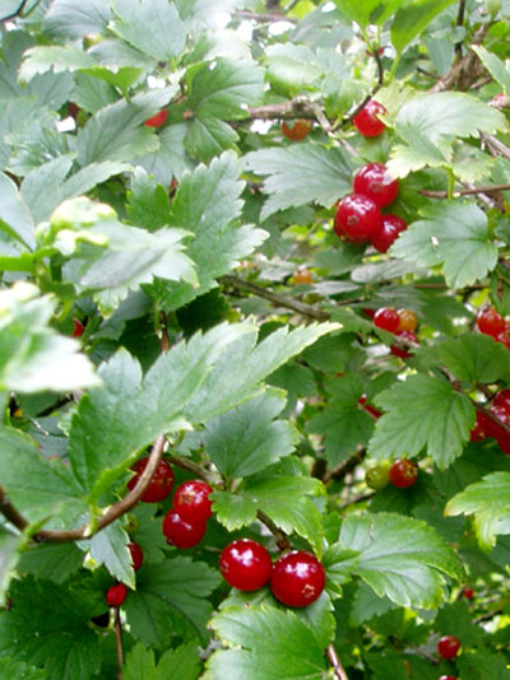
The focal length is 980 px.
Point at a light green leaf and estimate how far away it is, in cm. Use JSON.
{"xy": [212, 226], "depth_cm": 15.3}
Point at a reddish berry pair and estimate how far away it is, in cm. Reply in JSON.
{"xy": [279, 574], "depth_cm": 14.2}
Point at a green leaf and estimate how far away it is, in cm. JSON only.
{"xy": [139, 405], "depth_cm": 12.4}
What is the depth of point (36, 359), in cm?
9.3
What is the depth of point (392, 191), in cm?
19.1
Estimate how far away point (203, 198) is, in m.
0.154
